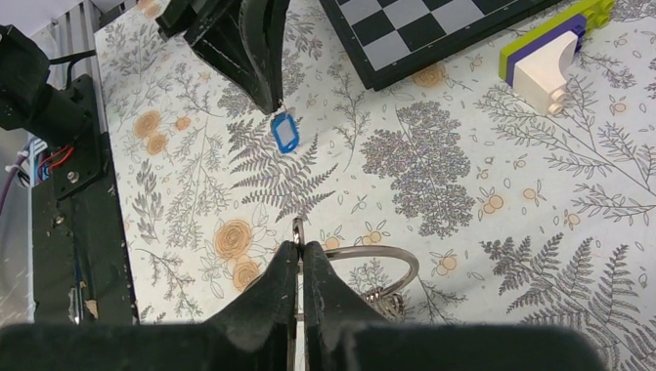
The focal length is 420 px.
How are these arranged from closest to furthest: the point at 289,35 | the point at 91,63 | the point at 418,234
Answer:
the point at 418,234, the point at 289,35, the point at 91,63

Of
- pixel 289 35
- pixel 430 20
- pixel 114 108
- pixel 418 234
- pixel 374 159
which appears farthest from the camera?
pixel 114 108

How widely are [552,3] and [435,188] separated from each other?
203 mm

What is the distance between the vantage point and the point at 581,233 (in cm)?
30.2

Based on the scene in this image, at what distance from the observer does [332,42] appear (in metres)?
0.464

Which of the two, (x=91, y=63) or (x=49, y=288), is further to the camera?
(x=91, y=63)

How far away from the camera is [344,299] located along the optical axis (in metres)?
0.091

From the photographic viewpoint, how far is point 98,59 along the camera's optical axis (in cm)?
61.0

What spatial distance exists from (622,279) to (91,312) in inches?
17.64

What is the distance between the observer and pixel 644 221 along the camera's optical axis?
29.3 cm

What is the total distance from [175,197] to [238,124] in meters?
0.103

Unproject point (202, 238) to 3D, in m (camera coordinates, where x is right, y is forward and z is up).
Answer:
(-0.121, 0.402, -0.052)

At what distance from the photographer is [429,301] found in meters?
0.312

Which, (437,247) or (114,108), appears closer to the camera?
(437,247)

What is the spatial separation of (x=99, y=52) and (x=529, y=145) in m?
0.599

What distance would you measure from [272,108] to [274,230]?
111 mm

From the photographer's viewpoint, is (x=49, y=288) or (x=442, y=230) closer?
(x=442, y=230)

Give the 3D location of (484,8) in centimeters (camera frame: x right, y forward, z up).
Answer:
(14.0, 39.3, 16.0)

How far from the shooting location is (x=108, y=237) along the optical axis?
440mm

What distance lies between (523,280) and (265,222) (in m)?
0.215

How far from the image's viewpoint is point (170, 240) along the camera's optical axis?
41.2 centimetres

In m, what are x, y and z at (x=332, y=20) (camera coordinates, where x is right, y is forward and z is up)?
(0.004, 0.451, 0.174)

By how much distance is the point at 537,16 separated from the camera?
1.299 ft
